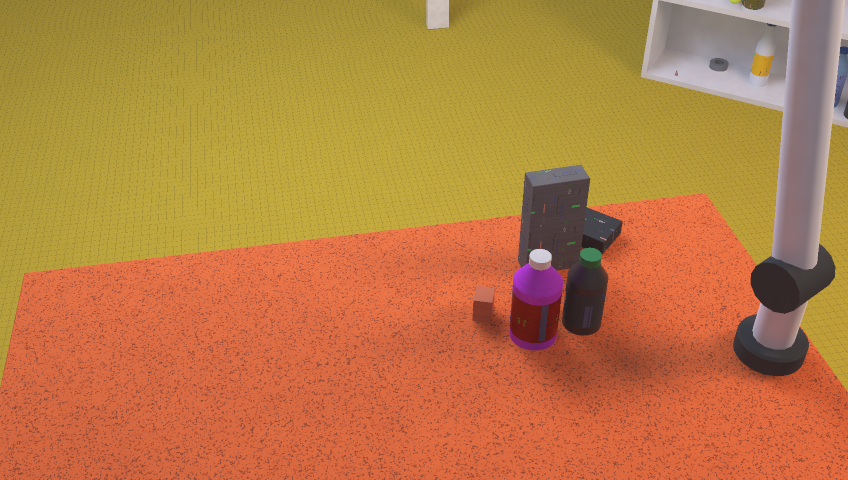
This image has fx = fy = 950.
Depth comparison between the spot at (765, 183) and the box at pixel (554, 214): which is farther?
The spot at (765, 183).

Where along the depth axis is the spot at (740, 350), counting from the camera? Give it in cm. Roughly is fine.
Approximately 133 cm.

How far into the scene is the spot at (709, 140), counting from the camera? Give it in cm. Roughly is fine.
Approximately 297 cm.

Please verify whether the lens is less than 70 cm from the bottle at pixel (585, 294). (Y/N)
N.

